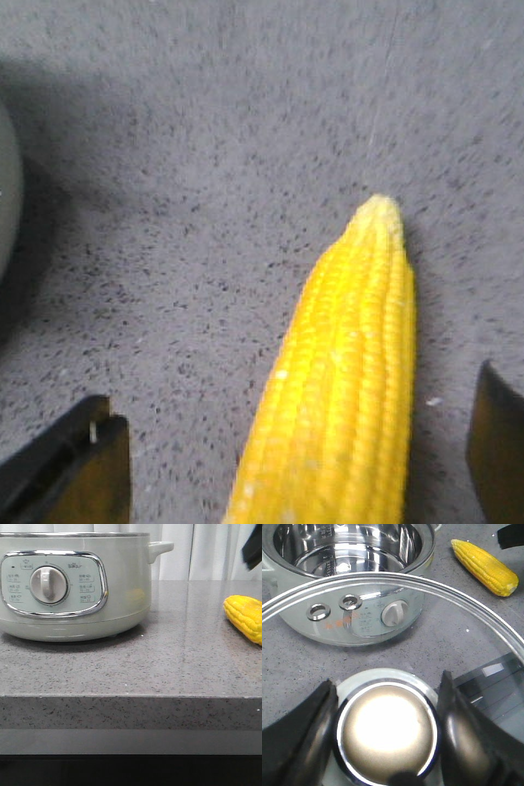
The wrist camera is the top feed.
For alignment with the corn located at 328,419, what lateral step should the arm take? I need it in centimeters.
Should be 1.0cm right.
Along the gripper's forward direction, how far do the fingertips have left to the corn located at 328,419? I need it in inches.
About 2.1in, forward only.
